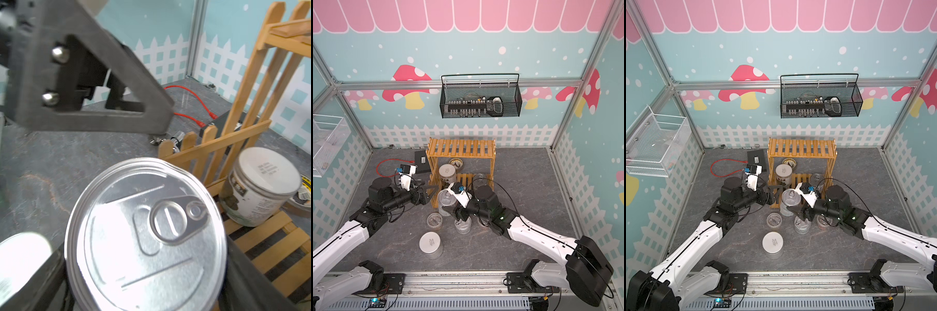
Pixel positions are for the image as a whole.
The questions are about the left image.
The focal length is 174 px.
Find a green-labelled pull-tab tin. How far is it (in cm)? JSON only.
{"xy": [146, 234], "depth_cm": 8.0}
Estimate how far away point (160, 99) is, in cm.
10.6
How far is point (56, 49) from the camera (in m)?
0.087
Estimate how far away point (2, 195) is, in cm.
36.7
